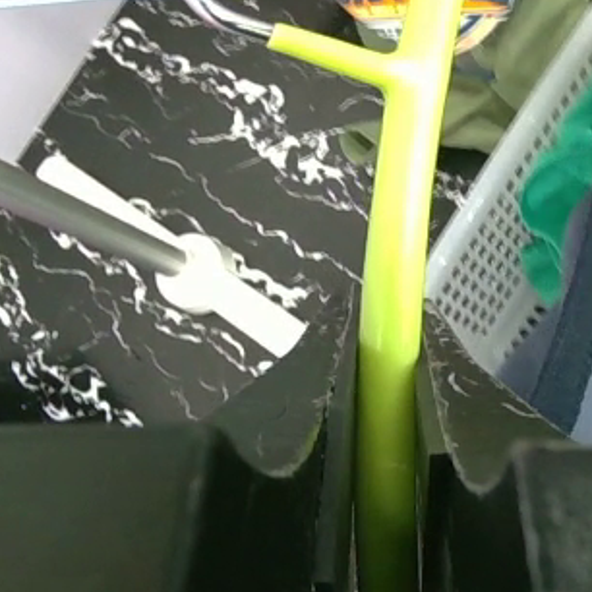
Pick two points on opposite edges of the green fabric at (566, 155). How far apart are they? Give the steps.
Real size ≈ 13.2 cm
Endpoints: (529, 279), (588, 85)
Size in pixels = sqrt((588 - 529)^2 + (279 - 85)^2) = 203 px
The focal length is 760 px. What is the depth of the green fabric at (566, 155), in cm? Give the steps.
Depth = focal length * real size / size in pixels = 760 * 13.2 / 203 = 49.4 cm
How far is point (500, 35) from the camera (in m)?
0.51
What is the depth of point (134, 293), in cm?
62.4
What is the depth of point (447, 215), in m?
0.56
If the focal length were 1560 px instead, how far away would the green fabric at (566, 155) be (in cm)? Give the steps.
Depth = focal length * real size / size in pixels = 1560 * 13.2 / 203 = 101.4 cm
